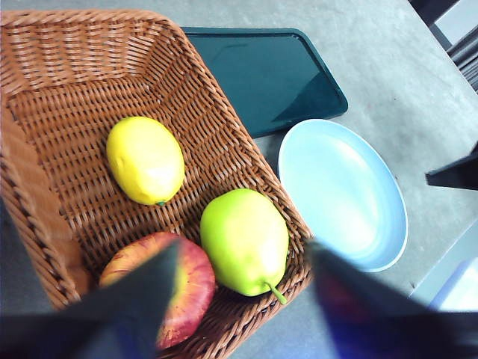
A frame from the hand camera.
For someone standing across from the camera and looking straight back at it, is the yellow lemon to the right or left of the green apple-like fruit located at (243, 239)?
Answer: right
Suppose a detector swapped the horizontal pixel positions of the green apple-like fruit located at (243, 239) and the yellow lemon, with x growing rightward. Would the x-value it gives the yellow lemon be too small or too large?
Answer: too large
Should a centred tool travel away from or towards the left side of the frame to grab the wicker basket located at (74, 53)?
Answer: towards
